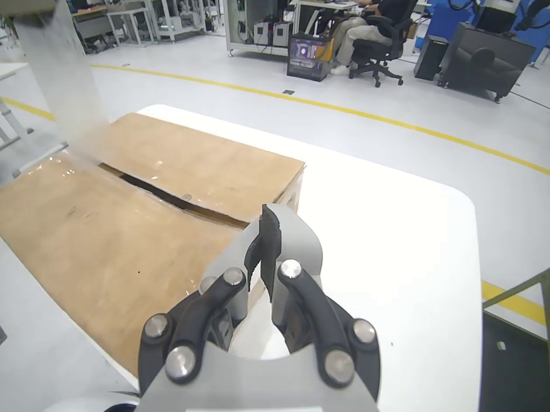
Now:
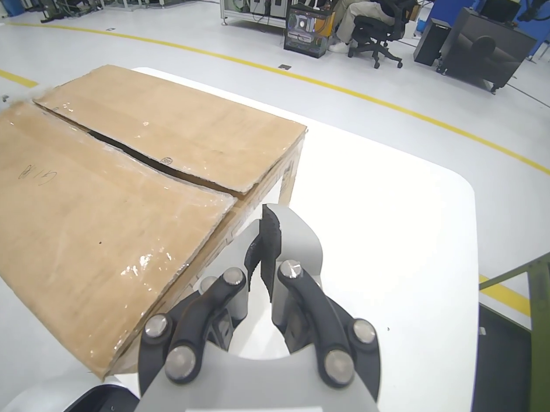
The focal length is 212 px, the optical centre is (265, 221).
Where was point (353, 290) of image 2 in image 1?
[358, 306]
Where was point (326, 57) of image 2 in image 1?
[327, 80]
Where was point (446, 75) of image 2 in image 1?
[448, 88]
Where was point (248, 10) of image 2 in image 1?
[252, 42]
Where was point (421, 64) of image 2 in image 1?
[421, 79]
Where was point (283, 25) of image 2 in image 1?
[285, 53]
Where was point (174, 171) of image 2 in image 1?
[193, 206]
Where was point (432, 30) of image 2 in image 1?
[430, 46]
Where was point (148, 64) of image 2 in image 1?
[161, 96]
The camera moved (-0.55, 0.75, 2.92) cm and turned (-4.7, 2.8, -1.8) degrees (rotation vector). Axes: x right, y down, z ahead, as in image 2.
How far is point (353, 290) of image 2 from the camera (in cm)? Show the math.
Match in image 1: (358, 306)
Lens distortion: small
With the camera's turn undone = (358, 306) rotated by (4.7, -2.8, 1.8) degrees = (341, 288)
Parallax in x = 341 - 353 = -12 px
Pixels from centre = 341 - 265 = 76 px
Depth = (focal length * move right - pixels from centre * move ahead) / parallax = (212 * (-0.55) - 76 * 2.92) / (-12) = (-116.6 - 221.92) / (-12) = -338.52 / (-12) = 28.2 cm
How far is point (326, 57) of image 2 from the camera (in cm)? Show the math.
Match in image 1: (327, 80)
Lens distortion: too large to triangulate
Depth by eye: about 229.1 cm
